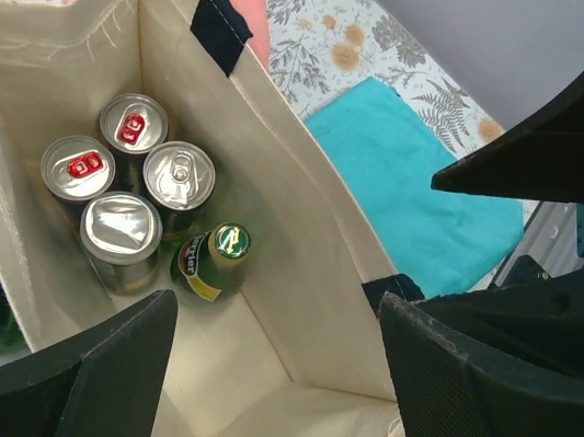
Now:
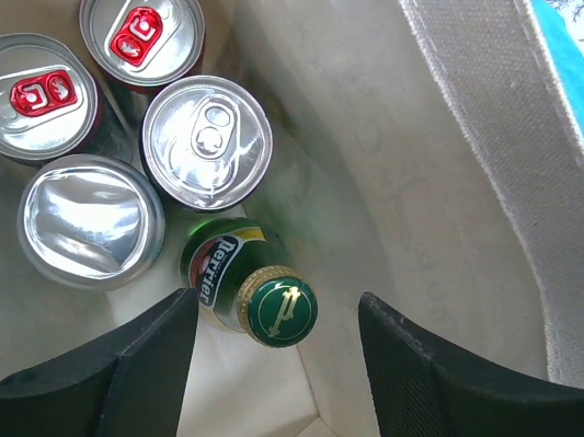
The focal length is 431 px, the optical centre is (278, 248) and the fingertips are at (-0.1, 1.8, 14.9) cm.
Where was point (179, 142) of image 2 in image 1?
[163, 177]
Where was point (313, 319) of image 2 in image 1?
[250, 245]
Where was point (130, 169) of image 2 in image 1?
[139, 196]
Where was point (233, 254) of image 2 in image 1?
[203, 238]
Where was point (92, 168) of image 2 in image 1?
[119, 196]
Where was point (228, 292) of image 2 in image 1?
[205, 257]
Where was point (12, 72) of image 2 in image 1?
[67, 156]
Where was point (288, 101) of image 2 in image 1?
[216, 153]
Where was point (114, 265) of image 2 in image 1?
[137, 245]
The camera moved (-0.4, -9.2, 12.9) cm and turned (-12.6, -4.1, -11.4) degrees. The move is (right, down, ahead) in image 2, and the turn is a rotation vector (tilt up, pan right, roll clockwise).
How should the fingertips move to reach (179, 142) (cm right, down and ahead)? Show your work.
In image 1: (163, 177)
Lens distortion: small
Without the rotation = (163, 177) rotated by (12.6, 4.1, 11.4) degrees = (215, 57)
Shift in y = 57 - 142 = -85 px
Pixels from centre = 57 - 248 = -191 px
Depth = (focal length · move down - pixels from centre · move ahead) / shift = (431 · (-9.2) - (-191) · 12.9) / (-85) = (-3965.2 - (-2463.9)) / (-85) = -1501.3 / (-85) = 17.7 cm
Right of the camera = (x - centre x) · depth / focal length = (179 - 278) · 17.7 / 431 = -4.1 cm
Down from the camera = (y - centre y) · depth / focal length = (142 - 248) · 17.7 / 431 = -4.4 cm
Offset = (right, down, depth) - fingertips = (-4.1, -4.4, 17.7) - (-0.1, 1.8, 14.9) = (-4.0, -6.2, 2.8) cm
Between the fingers? no
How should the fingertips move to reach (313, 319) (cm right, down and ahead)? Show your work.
In image 1: (250, 245)
Lens distortion: small
Without the rotation = (250, 245) rotated by (12.6, 4.1, 11.4) degrees = (291, 147)
Shift in y = 147 - 319 = -172 px
Pixels from centre = 147 - 248 = -101 px
Depth = (focal length · move down - pixels from centre · move ahead) / shift = (431 · (-9.2) - (-101) · 12.9) / (-172) = (-3965.2 - (-1302.9)) / (-172) = -2662.3 / (-172) = 15.5 cm
Right of the camera = (x - centre x) · depth / focal length = (313 - 278) · 15.5 / 431 = 1.3 cm
Down from the camera = (y - centre y) · depth / focal length = (319 - 248) · 15.5 / 431 = 2.6 cm
Offset = (right, down, depth) - fingertips = (1.3, 2.6, 15.5) - (-0.1, 1.8, 14.9) = (1.4, 0.8, 0.6) cm
Between the fingers? yes
